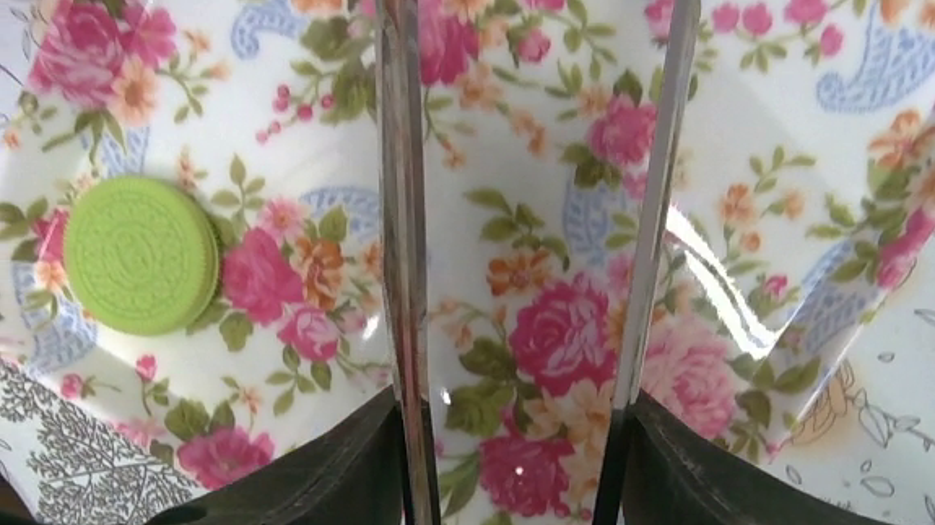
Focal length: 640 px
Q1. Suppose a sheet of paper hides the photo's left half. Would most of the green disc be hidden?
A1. yes

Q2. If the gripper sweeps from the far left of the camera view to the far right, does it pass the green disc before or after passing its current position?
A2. before

